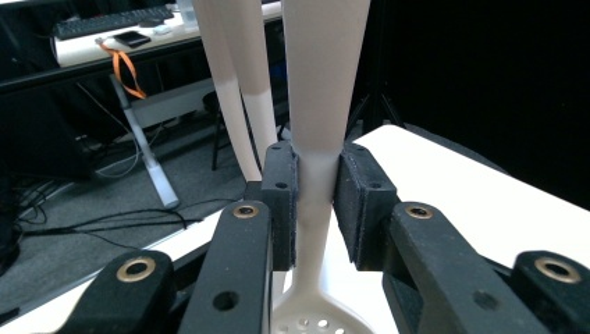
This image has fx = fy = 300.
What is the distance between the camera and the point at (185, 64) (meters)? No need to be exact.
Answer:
1.6 meters
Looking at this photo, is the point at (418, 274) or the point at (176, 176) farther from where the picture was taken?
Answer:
the point at (176, 176)
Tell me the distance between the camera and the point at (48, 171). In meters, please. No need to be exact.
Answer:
1.5 meters
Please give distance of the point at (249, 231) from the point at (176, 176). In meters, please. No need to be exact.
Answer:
1.7 meters
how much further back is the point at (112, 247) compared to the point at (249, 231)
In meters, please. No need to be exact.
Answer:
1.2 meters
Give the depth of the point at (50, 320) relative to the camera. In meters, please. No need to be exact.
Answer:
0.4 meters
